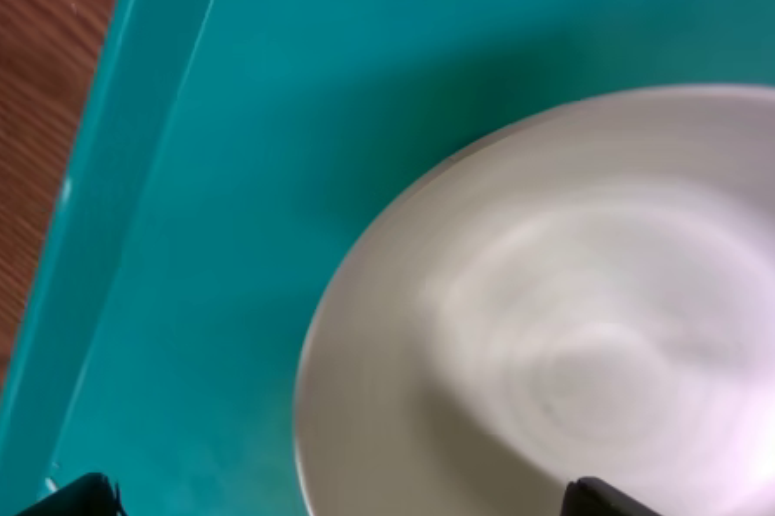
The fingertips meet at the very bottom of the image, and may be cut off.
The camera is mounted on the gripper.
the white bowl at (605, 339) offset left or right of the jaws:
right 6.5 centimeters
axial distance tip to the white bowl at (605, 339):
5.0 centimeters
